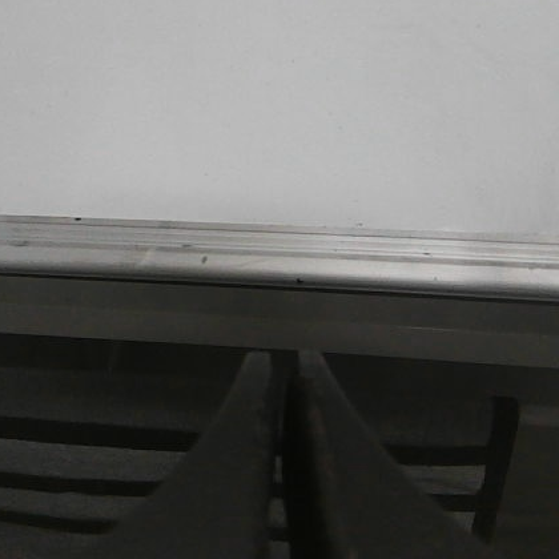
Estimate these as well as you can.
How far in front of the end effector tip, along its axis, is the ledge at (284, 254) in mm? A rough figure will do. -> 109
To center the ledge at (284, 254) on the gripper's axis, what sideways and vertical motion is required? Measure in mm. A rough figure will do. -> 2 to the right, 21 down
